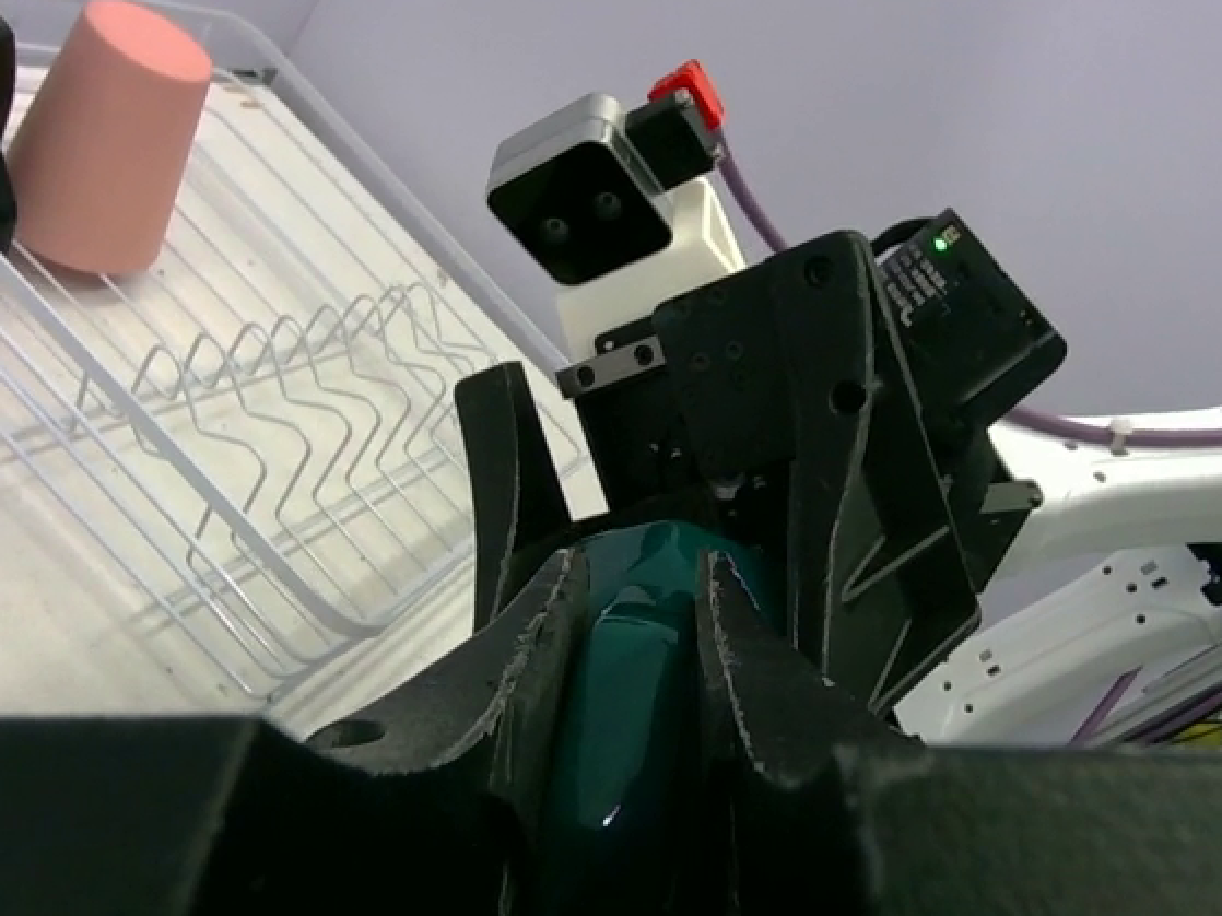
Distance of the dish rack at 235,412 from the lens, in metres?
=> 0.523
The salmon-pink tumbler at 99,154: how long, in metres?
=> 0.148
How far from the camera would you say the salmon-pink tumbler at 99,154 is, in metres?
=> 0.441
